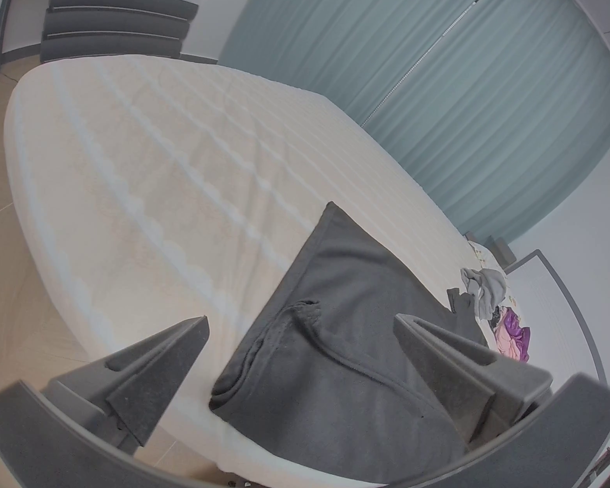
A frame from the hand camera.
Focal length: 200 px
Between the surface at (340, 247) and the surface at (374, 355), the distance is 0.141 m.
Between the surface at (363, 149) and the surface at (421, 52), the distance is 1.144 m.
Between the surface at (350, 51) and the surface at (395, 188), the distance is 1.332 m.
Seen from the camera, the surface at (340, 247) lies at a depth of 0.274 m.
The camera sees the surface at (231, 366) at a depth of 0.128 m.
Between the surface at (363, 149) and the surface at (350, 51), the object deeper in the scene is the surface at (350, 51).
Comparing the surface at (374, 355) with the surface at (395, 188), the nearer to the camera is the surface at (374, 355).
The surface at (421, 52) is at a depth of 0.930 m.
